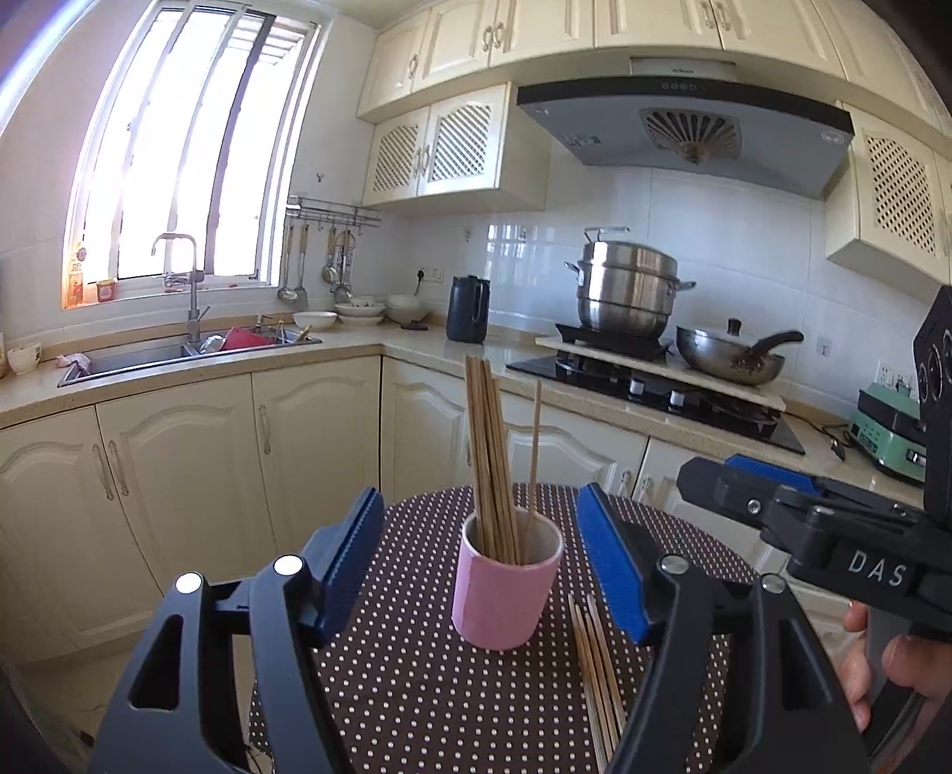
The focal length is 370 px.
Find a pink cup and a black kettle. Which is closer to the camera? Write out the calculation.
Pink cup: at (497, 600), depth ≈ 23.7 cm
Black kettle: at (467, 318), depth ≈ 117.3 cm
Comparison: 23.7 < 117.3
Closer to the camera: pink cup
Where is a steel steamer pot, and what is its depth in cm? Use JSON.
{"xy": [629, 286], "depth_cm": 80.1}
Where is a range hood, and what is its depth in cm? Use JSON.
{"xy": [719, 127], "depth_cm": 57.9}
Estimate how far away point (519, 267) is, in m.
1.380
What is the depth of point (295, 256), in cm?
124.2
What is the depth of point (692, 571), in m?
0.066
